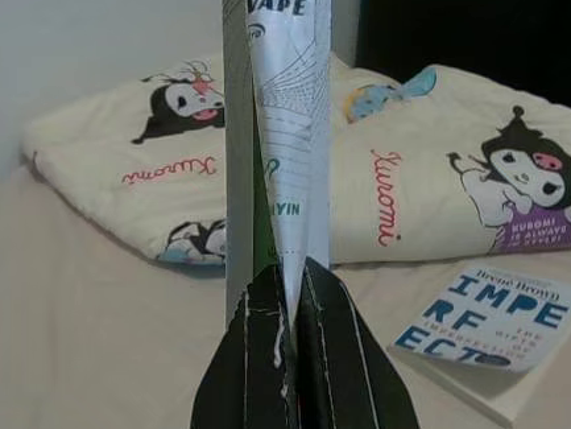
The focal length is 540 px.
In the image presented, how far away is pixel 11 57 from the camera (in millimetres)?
814

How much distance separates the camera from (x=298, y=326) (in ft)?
0.299

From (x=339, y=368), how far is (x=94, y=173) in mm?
806

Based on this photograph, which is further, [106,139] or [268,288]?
[106,139]

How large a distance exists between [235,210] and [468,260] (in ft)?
2.253

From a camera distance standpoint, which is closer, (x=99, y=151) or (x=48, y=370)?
(x=48, y=370)

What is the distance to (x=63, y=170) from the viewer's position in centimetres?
82.7

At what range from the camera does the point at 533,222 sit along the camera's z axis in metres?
0.753

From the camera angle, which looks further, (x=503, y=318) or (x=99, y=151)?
(x=99, y=151)

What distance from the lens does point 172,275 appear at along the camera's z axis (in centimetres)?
72.7

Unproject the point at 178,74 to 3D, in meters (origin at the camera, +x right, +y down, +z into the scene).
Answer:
(-0.202, -0.264, 1.000)

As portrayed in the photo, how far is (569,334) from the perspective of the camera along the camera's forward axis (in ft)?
2.151

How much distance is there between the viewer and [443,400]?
1.908 feet

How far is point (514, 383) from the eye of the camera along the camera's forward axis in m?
0.590

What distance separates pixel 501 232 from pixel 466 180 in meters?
0.084

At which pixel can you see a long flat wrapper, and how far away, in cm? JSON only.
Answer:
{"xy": [276, 75], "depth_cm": 10.7}

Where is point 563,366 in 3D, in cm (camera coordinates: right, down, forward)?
(30.4, 16.6, 62.0)

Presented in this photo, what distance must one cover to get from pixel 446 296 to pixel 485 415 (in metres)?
0.164
